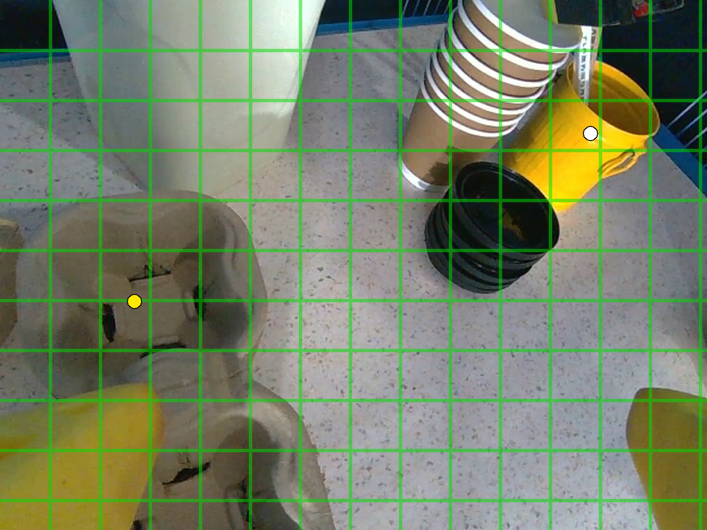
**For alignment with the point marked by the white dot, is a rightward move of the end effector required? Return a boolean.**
True

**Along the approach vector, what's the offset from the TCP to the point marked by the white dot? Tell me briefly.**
12.7 inches or so.

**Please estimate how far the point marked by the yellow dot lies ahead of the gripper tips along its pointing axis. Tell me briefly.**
5.6 inches ahead.

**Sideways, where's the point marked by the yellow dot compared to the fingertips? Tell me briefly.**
5.6 inches left or so.

